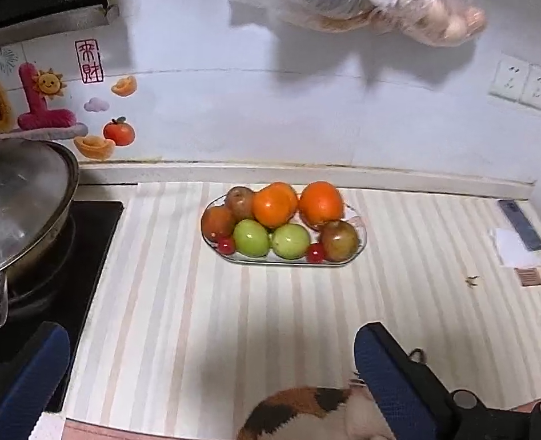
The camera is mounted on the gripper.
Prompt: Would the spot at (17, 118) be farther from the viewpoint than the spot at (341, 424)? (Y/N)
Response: Y.

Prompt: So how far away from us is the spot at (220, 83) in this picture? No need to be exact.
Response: About 548 mm.

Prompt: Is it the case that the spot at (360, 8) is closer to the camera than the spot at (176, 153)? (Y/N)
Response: Y.

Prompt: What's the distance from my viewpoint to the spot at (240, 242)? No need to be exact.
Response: About 527 mm.

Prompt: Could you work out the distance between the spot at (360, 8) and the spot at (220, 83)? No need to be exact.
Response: About 265 mm.

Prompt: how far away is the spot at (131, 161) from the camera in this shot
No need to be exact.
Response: About 647 mm.

